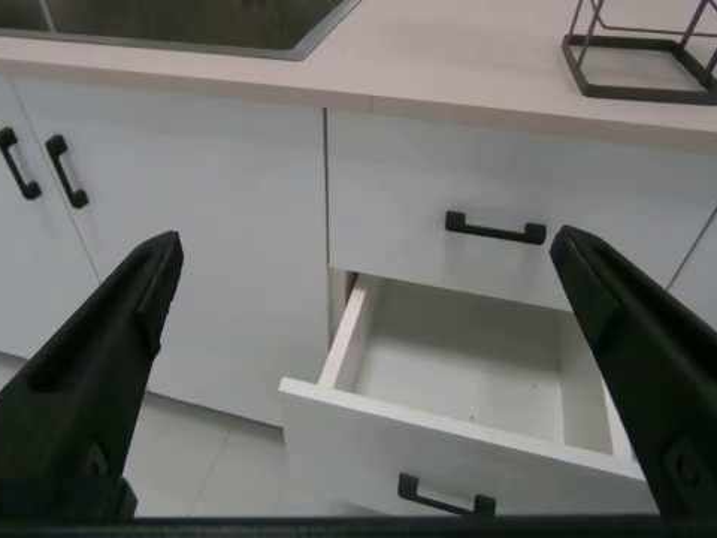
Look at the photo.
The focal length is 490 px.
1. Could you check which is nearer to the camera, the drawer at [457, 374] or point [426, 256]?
point [426, 256]
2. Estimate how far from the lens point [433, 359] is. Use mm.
approximately 703 mm
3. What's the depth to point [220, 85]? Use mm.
approximately 465 mm
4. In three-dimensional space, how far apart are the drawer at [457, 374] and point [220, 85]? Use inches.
approximately 18.8 in
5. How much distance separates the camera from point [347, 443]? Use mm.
approximately 485 mm
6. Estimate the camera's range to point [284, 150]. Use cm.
approximately 51.0 cm
